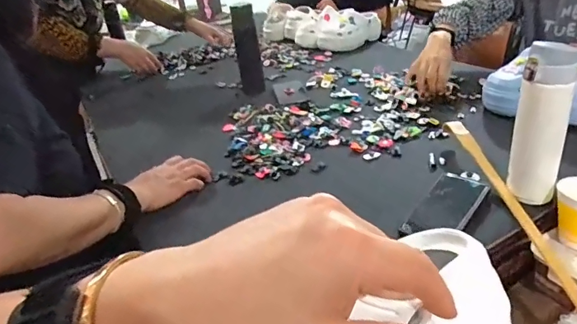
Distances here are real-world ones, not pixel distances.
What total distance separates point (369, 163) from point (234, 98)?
53.5 centimetres

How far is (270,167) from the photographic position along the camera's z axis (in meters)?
0.801

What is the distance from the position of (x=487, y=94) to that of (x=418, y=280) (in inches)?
31.89

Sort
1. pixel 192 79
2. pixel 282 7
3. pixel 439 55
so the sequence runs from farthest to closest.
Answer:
1. pixel 282 7
2. pixel 192 79
3. pixel 439 55

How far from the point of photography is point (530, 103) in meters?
0.555

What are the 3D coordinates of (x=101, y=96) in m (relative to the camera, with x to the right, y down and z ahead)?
(-0.551, -0.194, 1.310)

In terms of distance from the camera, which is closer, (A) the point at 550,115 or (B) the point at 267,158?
(A) the point at 550,115

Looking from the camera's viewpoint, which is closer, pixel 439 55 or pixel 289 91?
pixel 439 55

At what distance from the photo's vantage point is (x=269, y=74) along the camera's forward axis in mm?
1310

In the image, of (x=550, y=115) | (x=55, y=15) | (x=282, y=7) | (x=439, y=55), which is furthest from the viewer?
(x=282, y=7)

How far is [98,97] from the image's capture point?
131.7 centimetres

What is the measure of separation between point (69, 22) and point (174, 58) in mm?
344

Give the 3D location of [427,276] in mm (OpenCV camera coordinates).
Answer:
(64, 53, 200)

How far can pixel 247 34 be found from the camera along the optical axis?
1133 mm

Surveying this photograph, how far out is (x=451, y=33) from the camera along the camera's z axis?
1.037 metres

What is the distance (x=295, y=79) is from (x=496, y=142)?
62.5 centimetres

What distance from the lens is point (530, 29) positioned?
1.115 m

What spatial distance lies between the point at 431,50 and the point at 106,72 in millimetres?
1033

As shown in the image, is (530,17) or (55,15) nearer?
(530,17)

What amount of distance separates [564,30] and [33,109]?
1161 mm

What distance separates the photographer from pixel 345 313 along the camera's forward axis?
0.598ft

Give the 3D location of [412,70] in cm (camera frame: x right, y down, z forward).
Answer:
(29.1, -21.4, 100.6)

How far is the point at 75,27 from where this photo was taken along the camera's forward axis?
1.376 m
